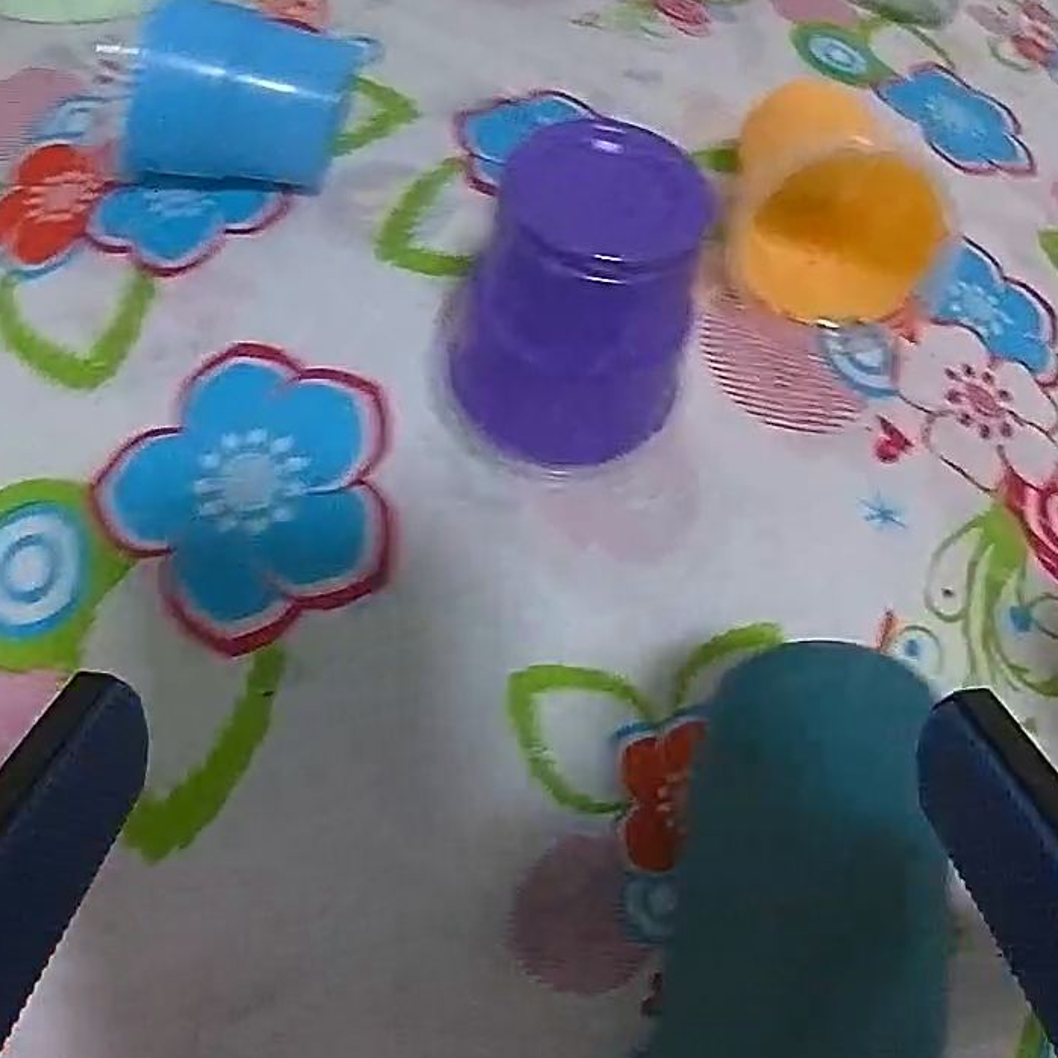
Q: After img = np.flipud(img), which side of the blue cup at (238,109) is the orange cup at (837,222) on, left or right?
A: right
Q: Claim one: the orange cup at (837,222) sits left of the purple cup at (578,297). Claim two: the orange cup at (837,222) sits right of the purple cup at (578,297). Which claim is false, the first claim or the second claim?
A: the first claim
Q: If a photographer sorted just the orange cup at (837,222) and the purple cup at (578,297) into near and far layers, would the purple cup at (578,297) go in the background or the foreground?
A: the foreground
Q: If this photo were rotated 180 degrees, which would then sit nearer the bottom edge, the purple cup at (578,297) or the blue cup at (238,109)?
A: the blue cup
Q: If a divider were set up midway between the purple cup at (578,297) and the blue cup at (238,109), which compartment would the blue cup at (238,109) end up in, from the camera's view: right or left?
A: left
Q: Flicking between left and right images of a stereo camera here, which would appear to jump more: the orange cup at (837,222) or the purple cup at (578,297)?
A: the purple cup
